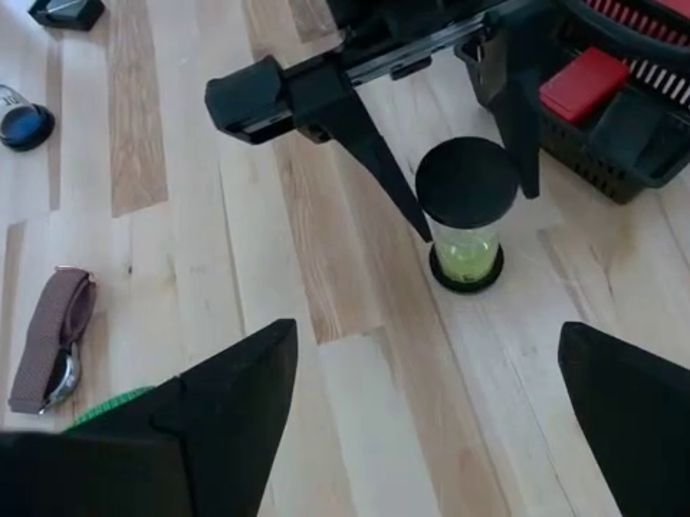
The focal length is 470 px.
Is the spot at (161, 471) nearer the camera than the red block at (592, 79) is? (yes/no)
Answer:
yes
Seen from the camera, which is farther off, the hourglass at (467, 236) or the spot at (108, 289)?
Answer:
the spot at (108, 289)
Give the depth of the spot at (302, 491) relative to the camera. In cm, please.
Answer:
26.2 cm
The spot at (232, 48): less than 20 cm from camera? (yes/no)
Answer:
no
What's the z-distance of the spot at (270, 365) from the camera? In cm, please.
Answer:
8.9 cm
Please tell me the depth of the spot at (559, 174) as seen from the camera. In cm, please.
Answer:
30.5 cm
